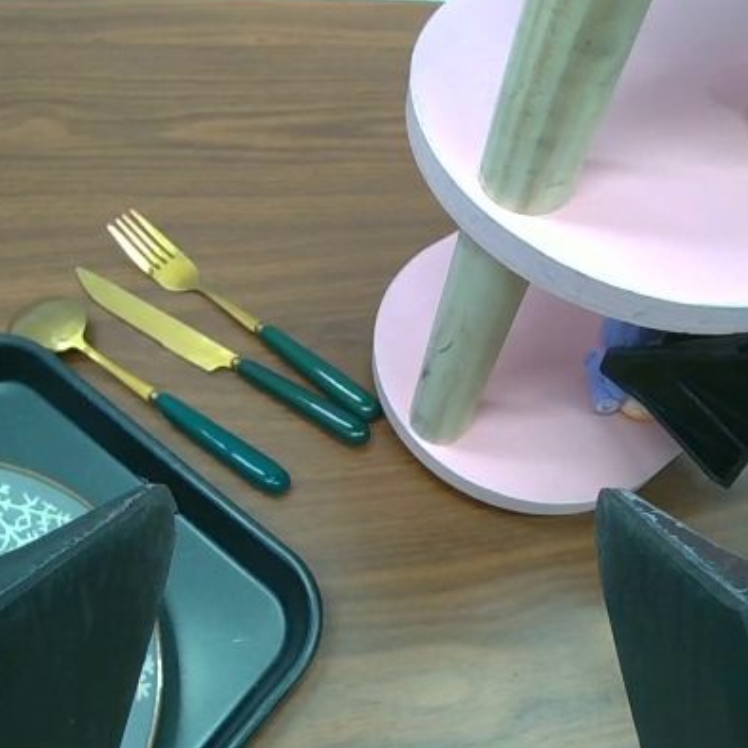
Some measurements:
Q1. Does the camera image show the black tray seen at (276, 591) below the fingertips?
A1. Yes

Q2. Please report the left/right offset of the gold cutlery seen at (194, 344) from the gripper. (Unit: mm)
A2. Left 116 mm

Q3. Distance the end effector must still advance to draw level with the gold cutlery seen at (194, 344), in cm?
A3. 20.6 cm

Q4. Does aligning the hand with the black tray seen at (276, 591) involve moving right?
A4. No

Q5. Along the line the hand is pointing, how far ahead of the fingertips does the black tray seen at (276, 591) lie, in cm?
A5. 7.6 cm

